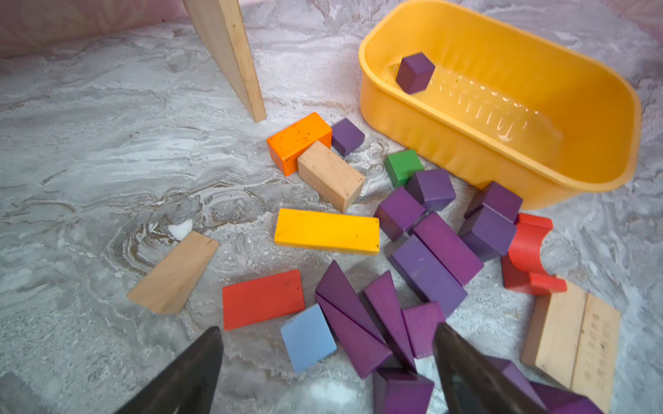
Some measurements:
Sideways, where's the red block at column 261, row 299 compared to the fingertips?
Left by 0.052 metres
Work out how far the gripper fingertips are from the brick at column 399, row 212.
Roughly 0.126 metres
For the yellow block at column 342, row 233, what's the left/right correction for the gripper?
Right by 0.011 metres
On which side, left or right, of the fingers is the blue block at column 305, row 331?
Left
